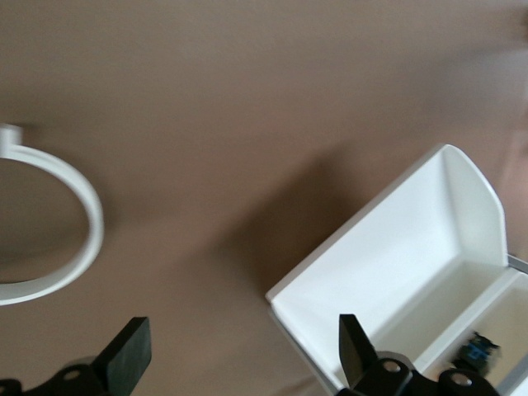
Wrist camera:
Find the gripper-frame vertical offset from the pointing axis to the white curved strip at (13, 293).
4.7 centimetres down
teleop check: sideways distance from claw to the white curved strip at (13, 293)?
25.2 centimetres left
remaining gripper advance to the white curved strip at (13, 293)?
about 16.0 centimetres
